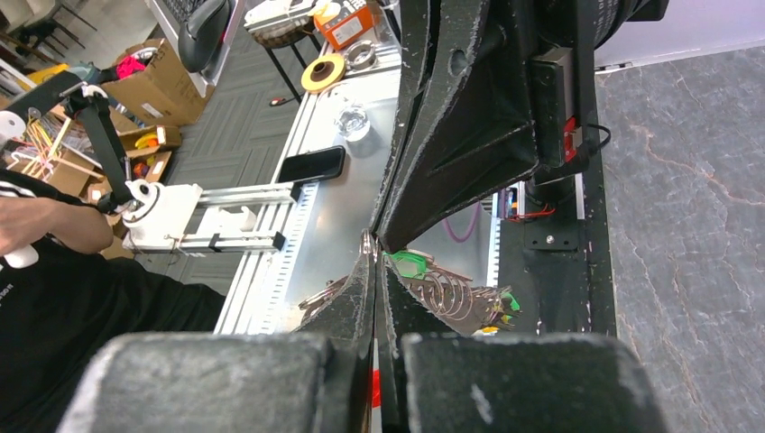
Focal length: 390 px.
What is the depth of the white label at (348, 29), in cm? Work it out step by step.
Actual span ≈ 7.1 cm
Edges: (335, 38), (360, 23)
Span in the image = sqrt((360 - 335)^2 + (38 - 23)^2) = 29 px
Depth = focal length * actual span / span in the image = 390 * 7.1 / 29 = 95.5 cm
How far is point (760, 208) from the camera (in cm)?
47.0
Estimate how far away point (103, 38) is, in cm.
412.7
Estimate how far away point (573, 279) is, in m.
0.508
